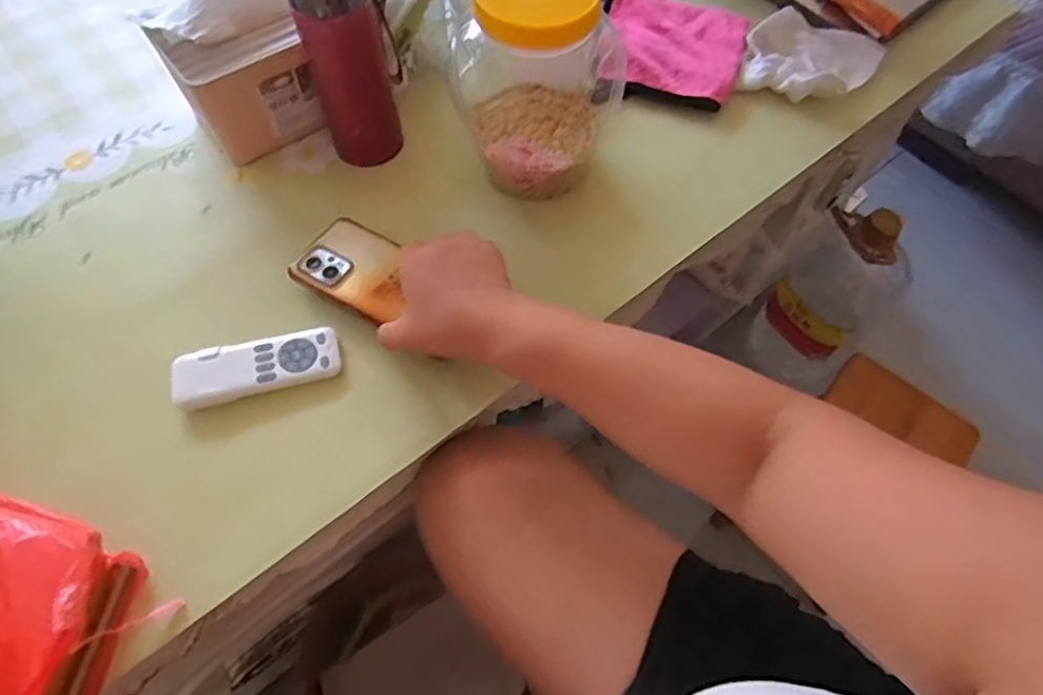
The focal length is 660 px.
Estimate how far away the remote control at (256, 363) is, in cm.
53.2
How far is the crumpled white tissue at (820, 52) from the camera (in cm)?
72.0
